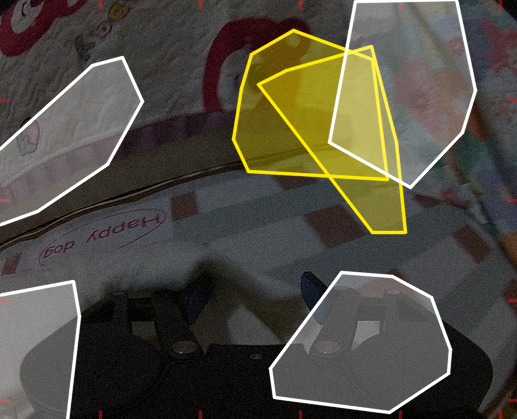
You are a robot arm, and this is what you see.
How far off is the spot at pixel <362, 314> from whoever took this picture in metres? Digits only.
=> 0.08
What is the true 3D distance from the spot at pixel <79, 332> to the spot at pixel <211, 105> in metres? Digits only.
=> 0.35
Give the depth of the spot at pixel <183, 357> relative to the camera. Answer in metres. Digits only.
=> 0.05
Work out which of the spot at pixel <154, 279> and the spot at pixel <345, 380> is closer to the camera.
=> spot at pixel <345, 380>
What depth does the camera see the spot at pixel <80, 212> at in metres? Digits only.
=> 0.35
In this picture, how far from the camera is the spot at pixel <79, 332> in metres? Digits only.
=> 0.05
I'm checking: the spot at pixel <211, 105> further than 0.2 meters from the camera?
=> Yep
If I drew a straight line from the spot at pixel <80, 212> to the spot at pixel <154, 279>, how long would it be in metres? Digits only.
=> 0.40
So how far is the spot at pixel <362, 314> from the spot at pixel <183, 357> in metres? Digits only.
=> 0.07
